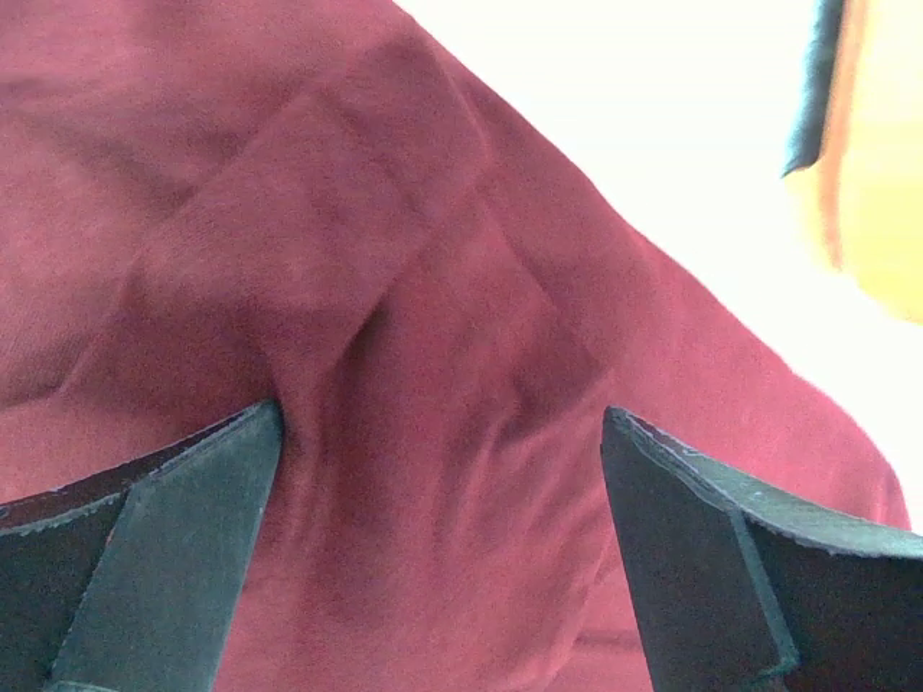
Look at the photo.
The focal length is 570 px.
I need to move sideways to line up with the cloth at <264, 201>, and the move is 4.3 cm to the left.
The fingertips would draw even with the cloth at <264, 201> after a forward move of 3.5 cm.
